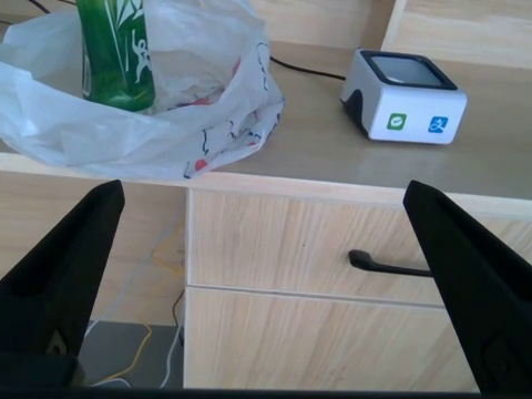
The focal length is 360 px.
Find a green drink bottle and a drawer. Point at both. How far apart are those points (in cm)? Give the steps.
Green drink bottle: at (119, 82), depth ~ 33.1 cm
Drawer: at (270, 243), depth ~ 36.6 cm
Difference across the image ~ 21.0 cm
Depth difference = 36.6 - 33.1 = 3.5 cm
Distance = sqrt(difference across the image**2 + depth difference**2) = sqrt(21.0**2 + 3.5**2) = 21.3 cm
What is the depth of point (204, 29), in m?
0.46
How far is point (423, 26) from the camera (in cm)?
67.0
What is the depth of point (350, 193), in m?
0.32
